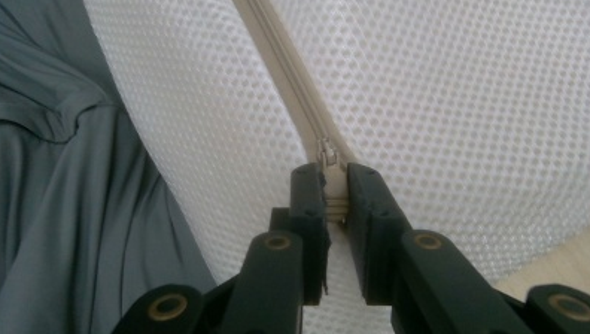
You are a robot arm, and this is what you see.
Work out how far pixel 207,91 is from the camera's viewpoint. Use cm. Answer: 13.6cm
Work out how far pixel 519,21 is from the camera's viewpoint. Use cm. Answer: 16.5cm
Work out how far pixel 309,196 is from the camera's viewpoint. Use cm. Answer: 8.4cm
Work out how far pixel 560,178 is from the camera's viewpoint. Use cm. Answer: 13.6cm
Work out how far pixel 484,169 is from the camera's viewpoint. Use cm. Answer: 12.9cm
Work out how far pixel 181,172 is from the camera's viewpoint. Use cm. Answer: 15.7cm
